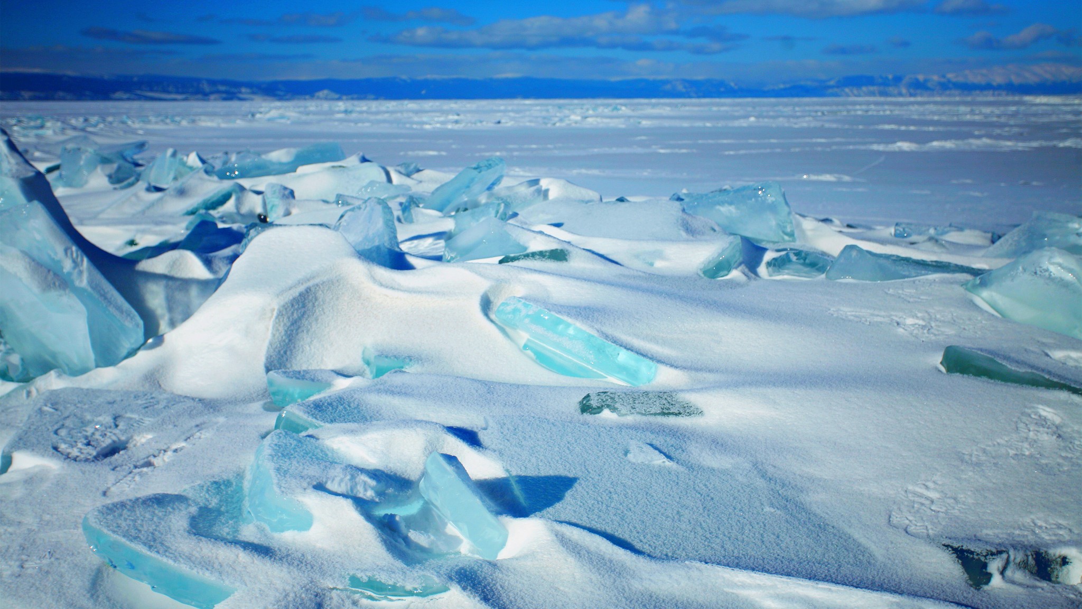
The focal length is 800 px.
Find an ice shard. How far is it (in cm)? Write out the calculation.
Location: (570, 345)
Endpoints: (492, 313), (650, 380)
Apparent size = √((650 − 492)² + (380 − 313)²) = 172 px
Real size ≈ 68.0 cm
Distance from the camera = focal length × real size ÷ apparent size = 800 × 68.0 ÷ 172 = 316.3 cm
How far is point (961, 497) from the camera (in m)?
2.377
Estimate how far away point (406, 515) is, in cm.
226.0
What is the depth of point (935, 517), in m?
2.300
